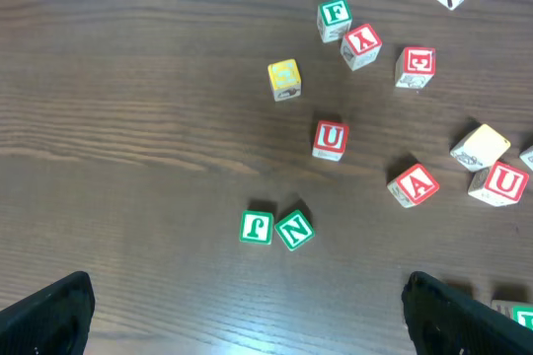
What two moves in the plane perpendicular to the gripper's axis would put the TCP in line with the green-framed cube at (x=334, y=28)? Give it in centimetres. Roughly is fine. right: 10 centimetres, up: 7 centimetres
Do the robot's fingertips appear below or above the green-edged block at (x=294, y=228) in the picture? below
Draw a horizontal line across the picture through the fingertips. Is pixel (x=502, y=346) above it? no
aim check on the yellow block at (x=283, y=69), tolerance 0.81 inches no
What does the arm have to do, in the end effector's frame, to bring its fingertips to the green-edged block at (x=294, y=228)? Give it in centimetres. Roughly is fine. right: 5 centimetres, down: 11 centimetres, forward: 19 centimetres
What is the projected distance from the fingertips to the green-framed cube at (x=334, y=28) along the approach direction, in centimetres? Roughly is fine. 32 centimetres
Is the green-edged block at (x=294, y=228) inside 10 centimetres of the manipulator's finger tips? no
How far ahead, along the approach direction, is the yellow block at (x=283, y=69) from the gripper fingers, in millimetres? 289 millimetres
